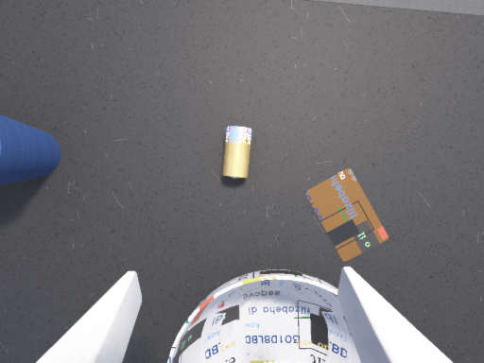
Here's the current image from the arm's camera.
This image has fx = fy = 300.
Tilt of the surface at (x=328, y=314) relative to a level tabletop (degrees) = 49
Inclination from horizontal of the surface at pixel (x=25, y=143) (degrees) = 83
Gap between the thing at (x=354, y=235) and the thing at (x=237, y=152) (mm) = 64
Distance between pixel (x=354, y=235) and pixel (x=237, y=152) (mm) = 151
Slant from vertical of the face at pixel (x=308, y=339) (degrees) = 89
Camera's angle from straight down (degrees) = 3
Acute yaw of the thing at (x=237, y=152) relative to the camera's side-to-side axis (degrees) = 85
